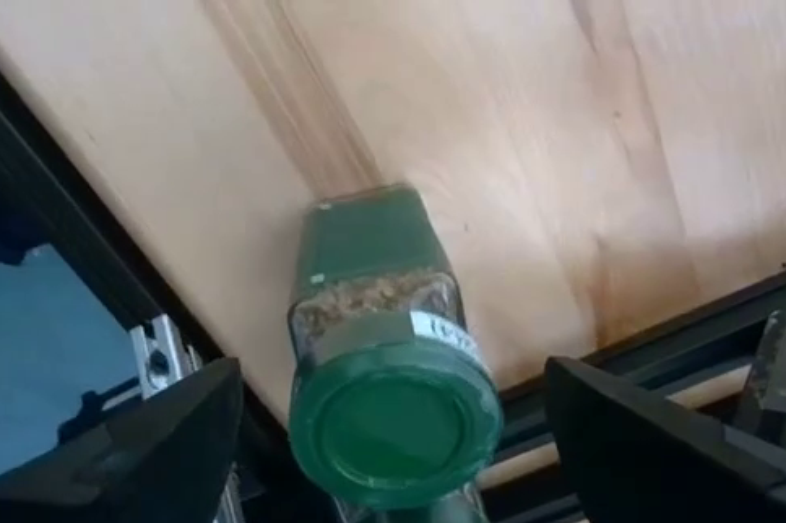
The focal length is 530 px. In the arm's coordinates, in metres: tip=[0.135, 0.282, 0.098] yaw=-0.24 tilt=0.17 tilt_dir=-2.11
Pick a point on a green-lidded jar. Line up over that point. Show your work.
Green-lidded jar: pixel (393, 424)
Where the gripper would land: (400, 381)
Offset right in the image ≈ -0.001 m
Offset up in the image ≈ -0.009 m
Image right, in the arm's axes = (cos(yaw), sin(yaw)) = (cos(-0.24), sin(-0.24)) = (0.971, -0.238)
Image up, in the arm's axes = (-sin(yaw), cos(yaw)) = (0.238, 0.971)
Move = offset right × image right + offset up × image up = -0.001 × (0.971, -0.238) + (-0.009) × (0.238, 0.971) = (-0.003, -0.009) m
New position = tip + move = (0.135, 0.282) + (-0.003, -0.009) = (0.132, 0.273) m
Distance to move = √((-0.003)² + (-0.009)²) = 0.009 m
Lined up before the move (within 0.02 m)? 0.009 < 0.02, so yes
